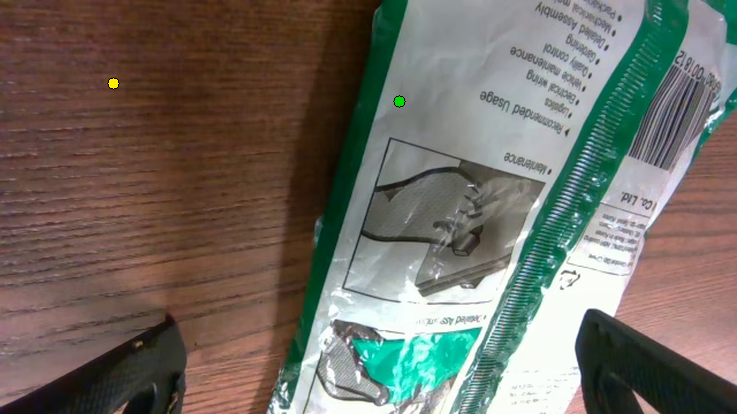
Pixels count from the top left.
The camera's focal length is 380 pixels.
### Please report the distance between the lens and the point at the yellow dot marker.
7.7 cm

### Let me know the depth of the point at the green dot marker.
8.3 cm

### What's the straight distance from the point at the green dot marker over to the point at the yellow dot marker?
6.0 cm

